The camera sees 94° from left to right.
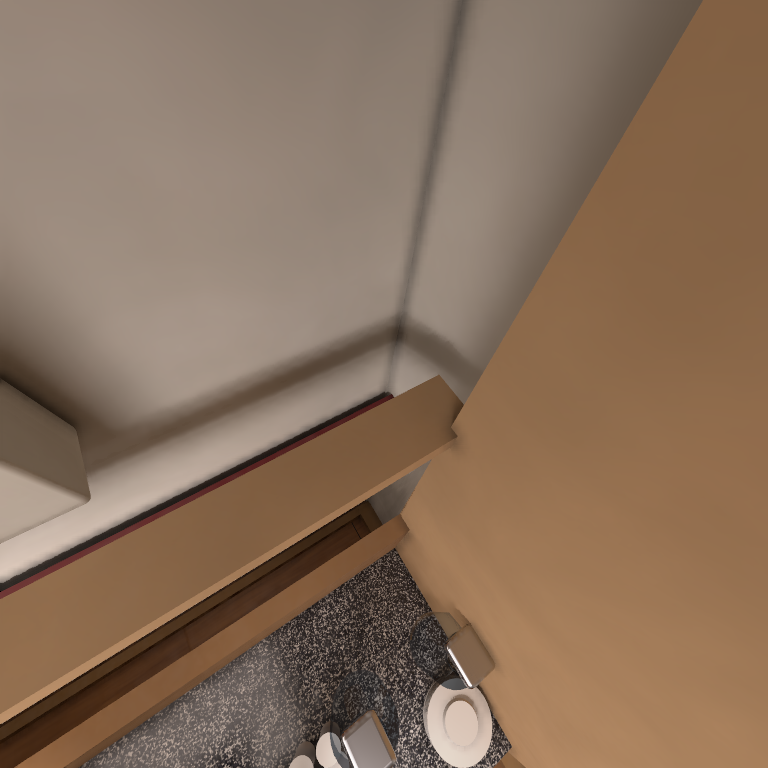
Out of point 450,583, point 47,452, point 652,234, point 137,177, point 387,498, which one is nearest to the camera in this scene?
point 652,234

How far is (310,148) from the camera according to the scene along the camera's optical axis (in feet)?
1.567

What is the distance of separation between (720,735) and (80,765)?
1651 millimetres

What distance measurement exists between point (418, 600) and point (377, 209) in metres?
1.429

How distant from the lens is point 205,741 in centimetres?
114.9

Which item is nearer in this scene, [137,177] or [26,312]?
[137,177]

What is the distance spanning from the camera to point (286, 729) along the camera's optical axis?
46.52 inches

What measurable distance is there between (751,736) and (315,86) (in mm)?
844

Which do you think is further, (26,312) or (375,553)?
(375,553)

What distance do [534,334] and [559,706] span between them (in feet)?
2.700

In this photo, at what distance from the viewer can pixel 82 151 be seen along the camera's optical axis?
14.09 inches

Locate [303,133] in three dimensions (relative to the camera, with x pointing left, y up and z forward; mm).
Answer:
(105, 326, 459)

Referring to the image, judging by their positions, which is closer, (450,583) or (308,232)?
(308,232)

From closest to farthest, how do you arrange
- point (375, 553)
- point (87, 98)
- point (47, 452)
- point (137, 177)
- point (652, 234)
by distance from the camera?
point (652, 234) → point (87, 98) → point (137, 177) → point (47, 452) → point (375, 553)

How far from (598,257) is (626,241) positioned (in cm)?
2.4

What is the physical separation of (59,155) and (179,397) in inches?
17.35

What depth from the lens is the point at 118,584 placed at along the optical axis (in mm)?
454

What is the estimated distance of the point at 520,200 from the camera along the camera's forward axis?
1.607ft

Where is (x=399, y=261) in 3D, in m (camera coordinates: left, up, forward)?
(-0.033, 0.262, 0.754)

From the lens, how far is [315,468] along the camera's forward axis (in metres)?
0.559

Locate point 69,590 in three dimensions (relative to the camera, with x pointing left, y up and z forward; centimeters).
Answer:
(39.7, -26.1, 44.6)

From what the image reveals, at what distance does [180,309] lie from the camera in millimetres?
554

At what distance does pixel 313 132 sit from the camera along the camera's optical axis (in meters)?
0.464
